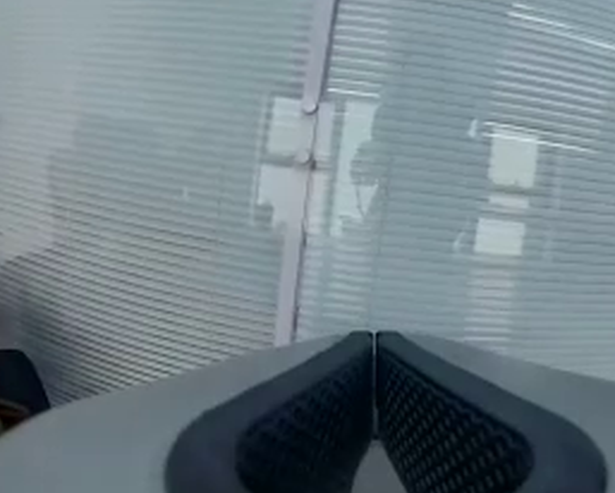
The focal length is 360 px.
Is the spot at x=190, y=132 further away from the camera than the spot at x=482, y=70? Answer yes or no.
yes
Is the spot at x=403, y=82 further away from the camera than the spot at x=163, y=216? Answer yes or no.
no
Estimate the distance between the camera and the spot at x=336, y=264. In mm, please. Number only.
727
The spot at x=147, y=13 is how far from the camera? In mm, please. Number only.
656
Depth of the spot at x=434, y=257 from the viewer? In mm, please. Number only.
694
